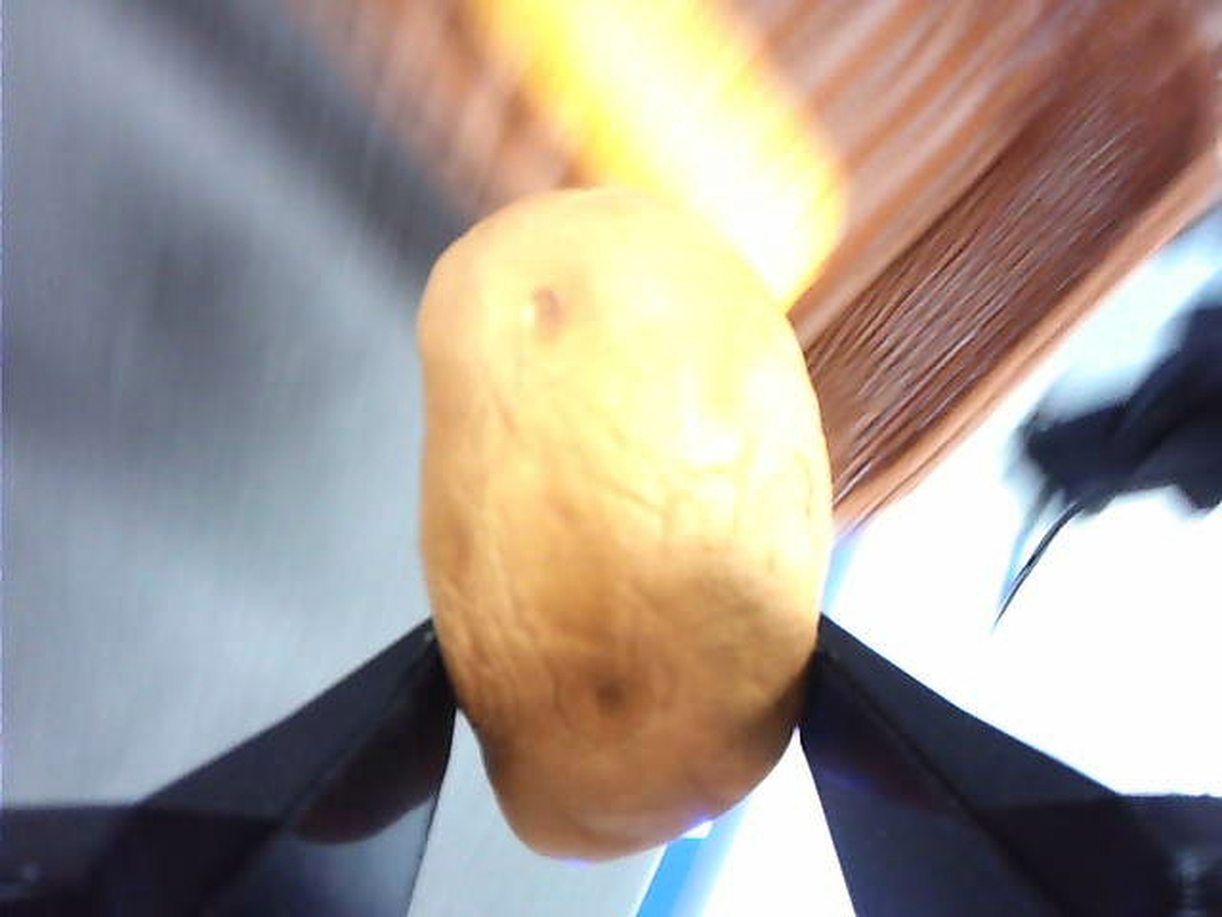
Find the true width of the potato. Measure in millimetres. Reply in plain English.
Approximately 54 millimetres.
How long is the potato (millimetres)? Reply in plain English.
91 millimetres end to end.
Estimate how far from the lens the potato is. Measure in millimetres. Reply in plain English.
Its depth is about 100 millimetres.
